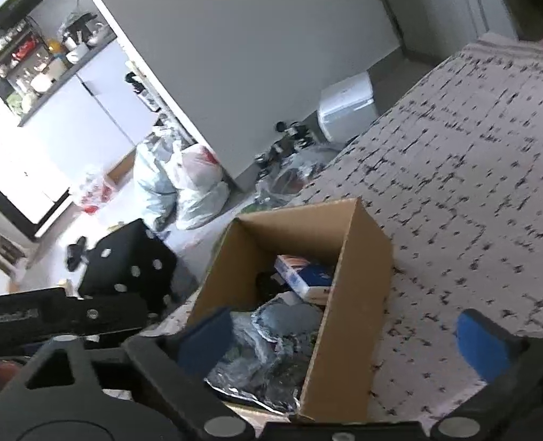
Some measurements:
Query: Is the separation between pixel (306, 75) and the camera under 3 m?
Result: Yes
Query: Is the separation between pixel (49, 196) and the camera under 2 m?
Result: No
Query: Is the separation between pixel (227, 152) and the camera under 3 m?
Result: Yes
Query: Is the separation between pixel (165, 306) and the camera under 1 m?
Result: No
